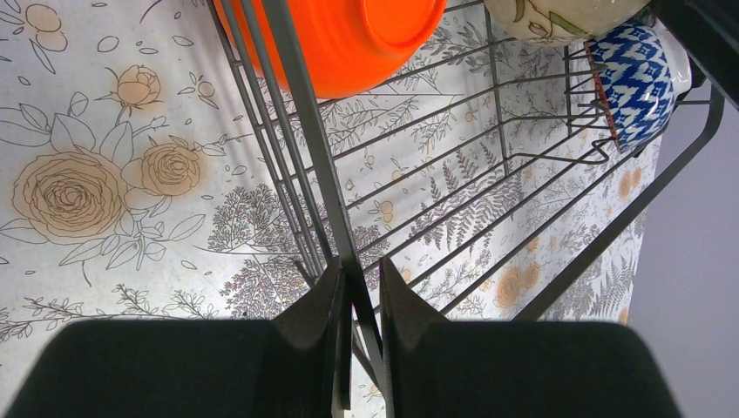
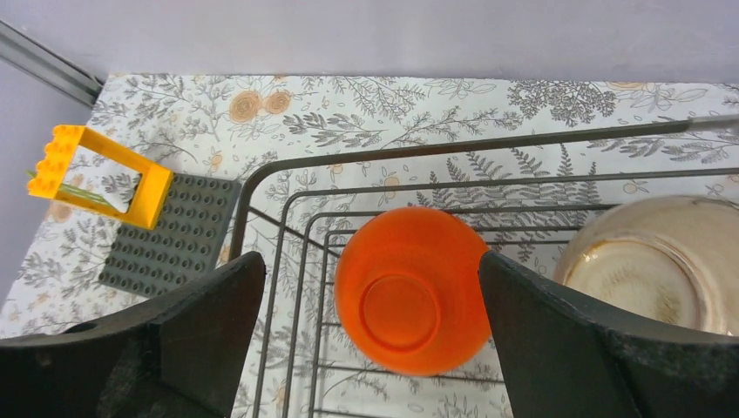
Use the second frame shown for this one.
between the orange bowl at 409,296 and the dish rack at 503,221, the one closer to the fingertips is the orange bowl.
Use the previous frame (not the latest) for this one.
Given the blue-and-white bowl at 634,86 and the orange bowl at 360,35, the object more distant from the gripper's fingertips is the blue-and-white bowl.
